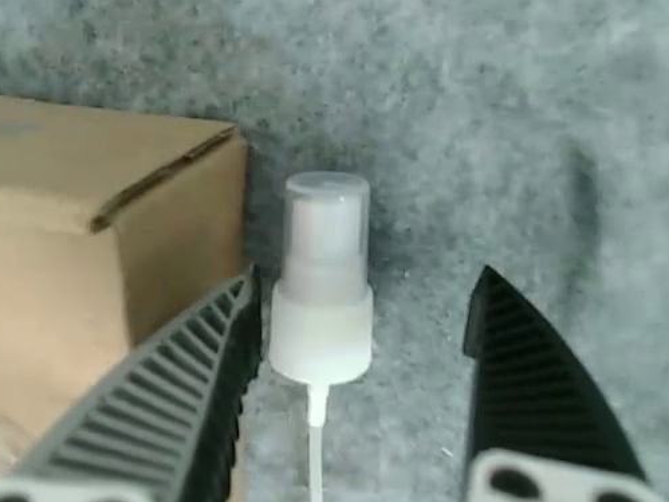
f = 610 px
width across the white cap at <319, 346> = 1.8 cm
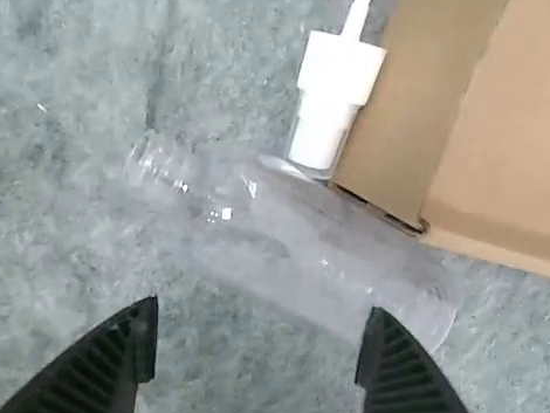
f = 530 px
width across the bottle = 4.8 cm
